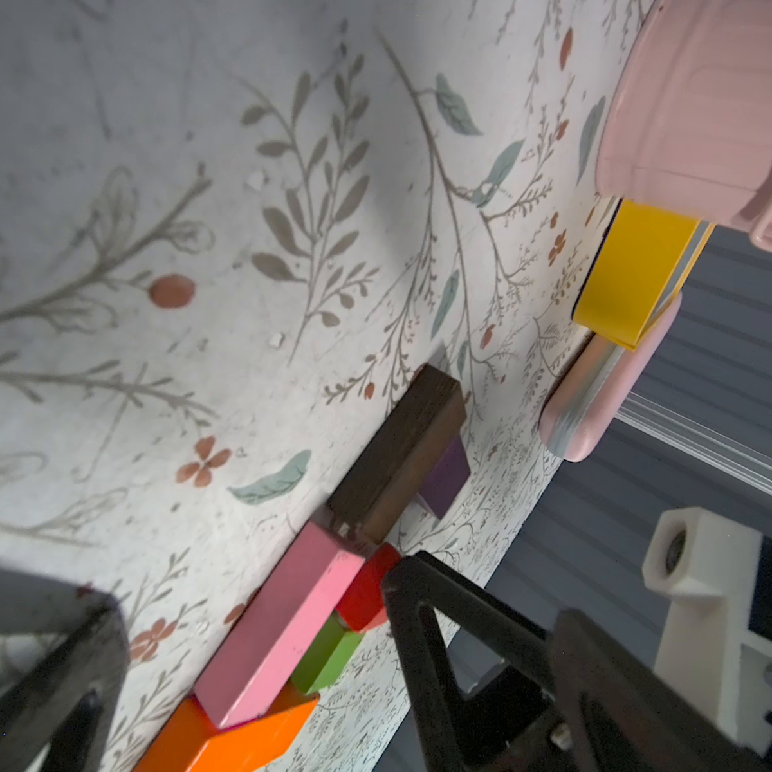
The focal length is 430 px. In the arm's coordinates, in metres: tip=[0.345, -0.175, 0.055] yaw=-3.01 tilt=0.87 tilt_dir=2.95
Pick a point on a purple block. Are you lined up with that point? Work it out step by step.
Purple block: at (446, 478)
Spot straight below the gripper: (234, 524)
Gap right in the image ~ 0.093 m
Gap up in the image ~ -0.056 m (measured in the arm's xy plane; from this camera angle, the point appears above the landing spot)
Image right, in the arm's axes = (cos(yaw), sin(yaw)) = (cos(-3.01), sin(-3.01)) = (-0.991, -0.131)
Image up, in the arm's axes = (-sin(yaw), cos(yaw)) = (0.131, -0.991)
Move = gap right * image right + gap up * image up = 0.093 * (-0.991, -0.131) + (-0.056) * (0.131, -0.991) = (-0.099, 0.043) m
New position = tip + move = (0.345, -0.175) + (-0.099, 0.043) = (0.246, -0.132) m
Distance to move = sqrt((-0.099)**2 + 0.043**2) = 0.108 m
Lined up (within 0.02 m)? 0.108 >= 0.02, so no
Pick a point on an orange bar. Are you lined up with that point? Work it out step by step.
Orange bar: at (193, 746)
Spot straight below the gripper: (234, 524)
Gap right in the image ~ -0.035 m
Gap up in the image ~ -0.058 m
Image right, in the arm's axes = (cos(yaw), sin(yaw)) = (cos(-3.01), sin(-3.01)) = (-0.991, -0.131)
Image up, in the arm's axes = (-sin(yaw), cos(yaw)) = (0.131, -0.991)
Move = gap right * image right + gap up * image up = -0.035 * (-0.991, -0.131) + (-0.058) * (0.131, -0.991) = (0.027, 0.062) m
New position = tip + move = (0.345, -0.175) + (0.027, 0.062) = (0.372, -0.113) m
Distance to move = sqrt(0.027**2 + 0.062**2) = 0.068 m
Lined up (within 0.02 m)? 0.068 >= 0.02, so no
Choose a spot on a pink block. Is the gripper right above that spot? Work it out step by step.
Pink block: at (262, 650)
Spot straight below the gripper: (234, 524)
Gap right in the image ~ -0.007 m (measured in the arm's xy plane; from this camera angle, the point appears right of the landing spot)
Gap up in the image ~ -0.045 m
Image right, in the arm's axes = (cos(yaw), sin(yaw)) = (cos(-3.01), sin(-3.01)) = (-0.991, -0.131)
Image up, in the arm's axes = (-sin(yaw), cos(yaw)) = (0.131, -0.991)
Move = gap right * image right + gap up * image up = -0.007 * (-0.991, -0.131) + (-0.045) * (0.131, -0.991) = (0.001, 0.046) m
New position = tip + move = (0.345, -0.175) + (0.001, 0.046) = (0.346, -0.129) m
Distance to move = sqrt(0.001**2 + 0.046**2) = 0.046 m
Lined up (within 0.02 m)? 0.046 >= 0.02, so no
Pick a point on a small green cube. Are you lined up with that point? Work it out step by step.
Small green cube: at (335, 644)
Spot straight below the gripper: (234, 524)
Gap right in the image ~ 0.021 m
Gap up in the image ~ -0.093 m
Image right, in the arm's axes = (cos(yaw), sin(yaw)) = (cos(-3.01), sin(-3.01)) = (-0.991, -0.131)
Image up, in the arm's axes = (-sin(yaw), cos(yaw)) = (0.131, -0.991)
Move = gap right * image right + gap up * image up = 0.021 * (-0.991, -0.131) + (-0.093) * (0.131, -0.991) = (-0.033, 0.089) m
New position = tip + move = (0.345, -0.175) + (-0.033, 0.089) = (0.312, -0.086) m
Distance to move = sqrt((-0.033)**2 + 0.089**2) = 0.095 m
Lined up (within 0.02 m)? 0.095 >= 0.02, so no
